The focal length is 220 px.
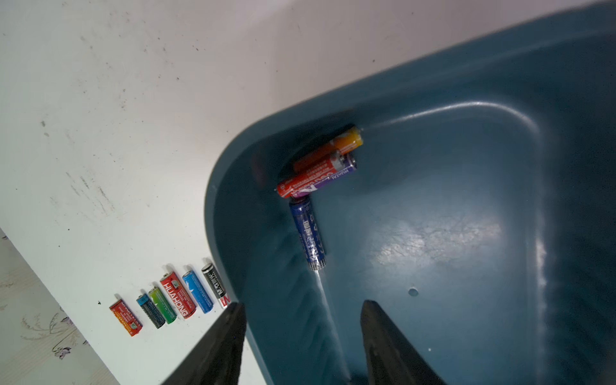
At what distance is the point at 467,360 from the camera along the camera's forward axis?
151 millimetres

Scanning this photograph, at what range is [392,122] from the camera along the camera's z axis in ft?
0.384

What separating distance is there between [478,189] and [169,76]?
0.208 m

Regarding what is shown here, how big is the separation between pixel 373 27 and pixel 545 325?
0.186m

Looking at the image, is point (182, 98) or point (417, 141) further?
point (182, 98)

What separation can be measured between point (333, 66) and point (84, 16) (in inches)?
7.67

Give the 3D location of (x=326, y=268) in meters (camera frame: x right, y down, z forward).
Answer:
(0.016, 0.055, 0.162)

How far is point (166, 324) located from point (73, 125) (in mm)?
233

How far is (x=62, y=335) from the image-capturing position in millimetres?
401

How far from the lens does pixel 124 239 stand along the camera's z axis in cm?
24.1

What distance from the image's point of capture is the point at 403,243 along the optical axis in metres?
0.137

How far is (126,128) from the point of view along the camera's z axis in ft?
0.604

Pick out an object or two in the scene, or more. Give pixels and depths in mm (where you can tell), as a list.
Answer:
- blue battery (308, 233): 146 mm
- red battery (313, 180): 127 mm
- storage box (213, 213)

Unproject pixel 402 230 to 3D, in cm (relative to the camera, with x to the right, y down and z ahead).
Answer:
(6.1, 2.4, 13.5)

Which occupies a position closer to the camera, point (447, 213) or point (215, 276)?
point (447, 213)

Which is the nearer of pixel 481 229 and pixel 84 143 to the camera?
pixel 481 229

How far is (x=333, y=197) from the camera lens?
14.2 cm

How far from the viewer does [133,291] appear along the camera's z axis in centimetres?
27.3
